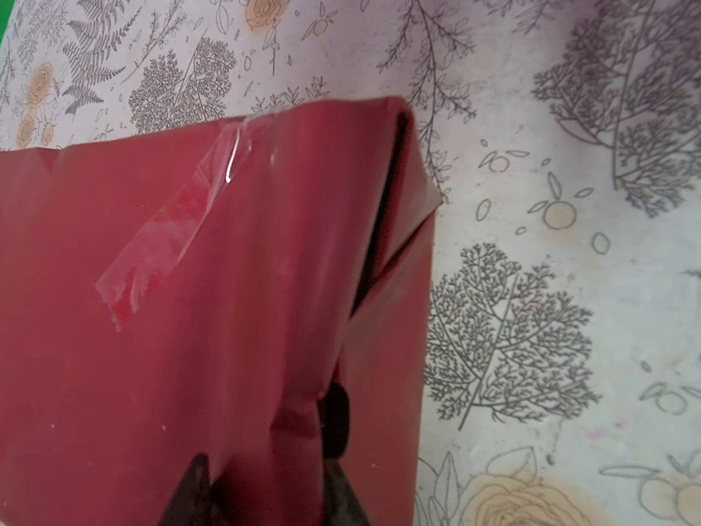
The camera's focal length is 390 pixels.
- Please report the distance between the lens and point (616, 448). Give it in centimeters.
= 13.6
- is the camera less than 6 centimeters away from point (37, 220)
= No
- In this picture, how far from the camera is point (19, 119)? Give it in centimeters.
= 29.9
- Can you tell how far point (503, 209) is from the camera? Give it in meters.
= 0.156
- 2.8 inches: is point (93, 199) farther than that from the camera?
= Yes
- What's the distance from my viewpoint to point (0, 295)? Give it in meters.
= 0.135
